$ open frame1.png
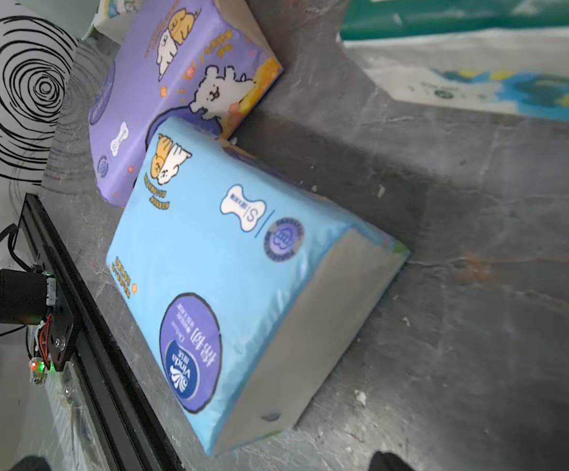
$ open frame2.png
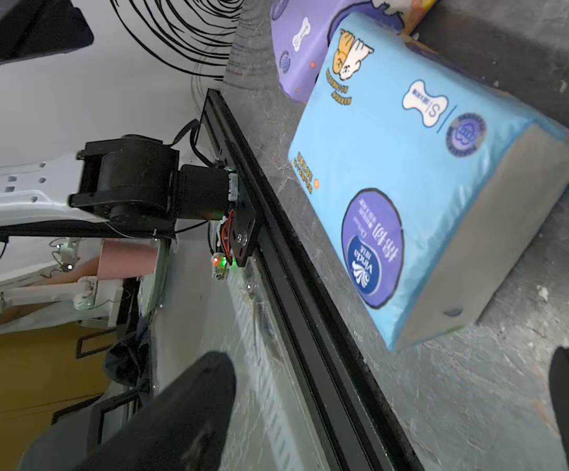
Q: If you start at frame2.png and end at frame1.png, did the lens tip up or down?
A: Up
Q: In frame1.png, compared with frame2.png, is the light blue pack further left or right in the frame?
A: Left
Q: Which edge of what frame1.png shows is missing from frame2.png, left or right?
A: Right
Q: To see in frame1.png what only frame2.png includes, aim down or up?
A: Down
